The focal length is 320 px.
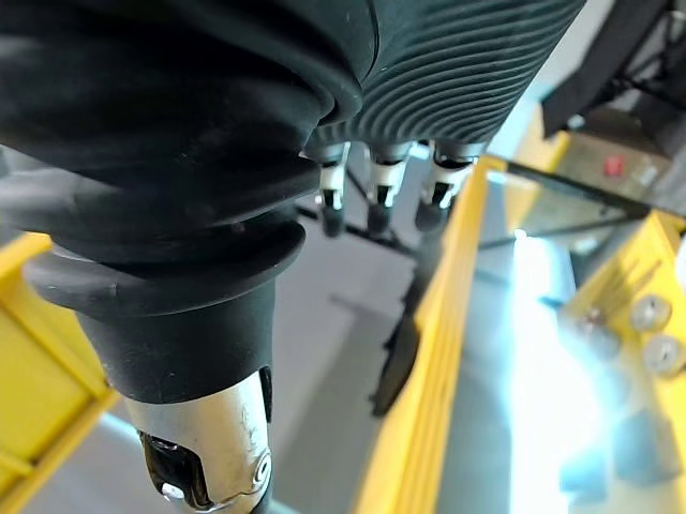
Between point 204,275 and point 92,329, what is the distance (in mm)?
29

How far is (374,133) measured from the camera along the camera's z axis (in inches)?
4.29

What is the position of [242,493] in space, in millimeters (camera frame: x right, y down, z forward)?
(-28, 67, 97)

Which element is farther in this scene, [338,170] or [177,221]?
[338,170]

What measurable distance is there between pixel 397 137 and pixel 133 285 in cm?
9.4

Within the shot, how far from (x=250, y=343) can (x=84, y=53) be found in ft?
0.217

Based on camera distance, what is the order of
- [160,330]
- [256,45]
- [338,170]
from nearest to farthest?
[256,45] → [160,330] → [338,170]

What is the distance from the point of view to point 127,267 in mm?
62

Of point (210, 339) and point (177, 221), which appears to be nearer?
point (177, 221)

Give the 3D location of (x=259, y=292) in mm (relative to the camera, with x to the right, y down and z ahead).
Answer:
(-19, 6, 83)

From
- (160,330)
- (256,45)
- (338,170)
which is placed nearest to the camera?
(256,45)

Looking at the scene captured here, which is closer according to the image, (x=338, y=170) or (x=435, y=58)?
(x=435, y=58)

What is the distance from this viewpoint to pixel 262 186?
6.1cm

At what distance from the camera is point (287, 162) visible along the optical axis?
6.5 cm

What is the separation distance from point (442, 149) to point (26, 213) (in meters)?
0.124

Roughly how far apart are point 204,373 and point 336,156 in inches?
4.10

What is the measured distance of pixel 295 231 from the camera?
0.078 metres

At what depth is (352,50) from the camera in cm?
6.3

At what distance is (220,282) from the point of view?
6.8 cm

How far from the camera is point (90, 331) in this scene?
71 mm

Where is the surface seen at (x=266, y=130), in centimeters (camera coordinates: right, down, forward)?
(-1.3, -2.6, 6.1)

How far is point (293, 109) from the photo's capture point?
0.206 feet

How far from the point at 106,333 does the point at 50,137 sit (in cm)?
4.1
